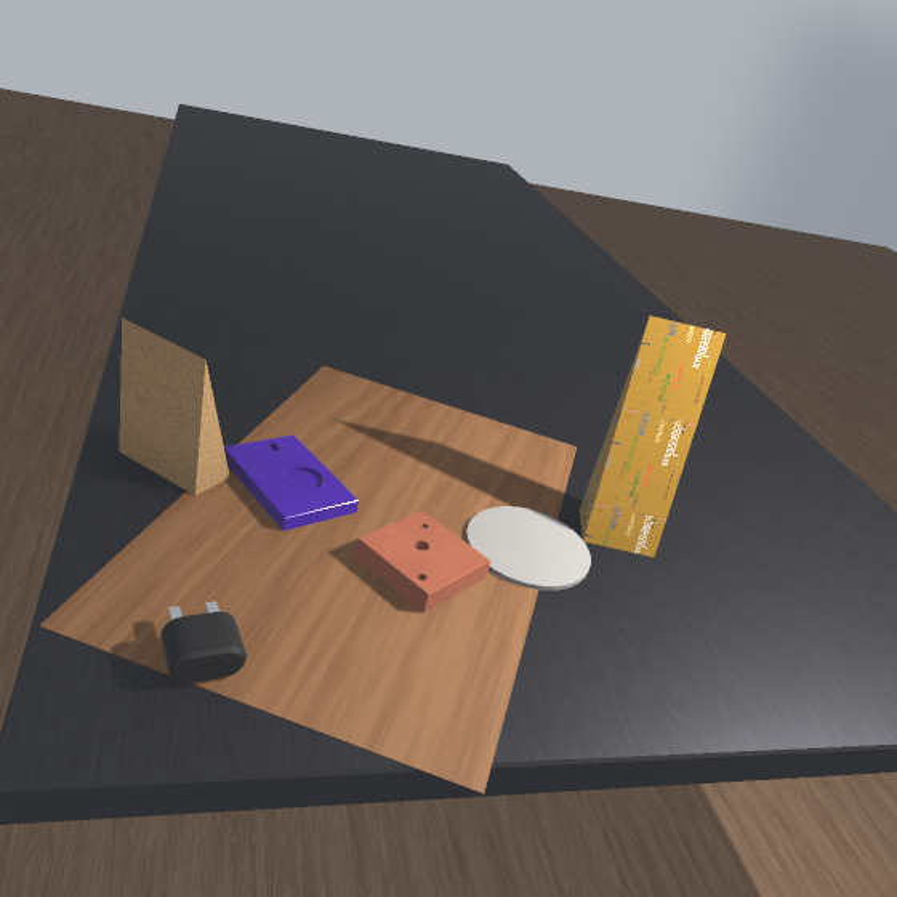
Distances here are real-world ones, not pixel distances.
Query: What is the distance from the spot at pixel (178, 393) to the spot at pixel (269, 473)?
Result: 0.098 m
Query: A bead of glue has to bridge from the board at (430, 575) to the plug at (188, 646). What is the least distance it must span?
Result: 0.118 m
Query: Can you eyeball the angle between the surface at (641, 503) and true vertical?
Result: 14 degrees
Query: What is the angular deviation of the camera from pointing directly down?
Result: 61 degrees
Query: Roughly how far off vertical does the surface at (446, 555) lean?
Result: 90 degrees
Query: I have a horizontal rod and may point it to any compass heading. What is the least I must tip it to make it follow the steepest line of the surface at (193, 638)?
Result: 2 degrees
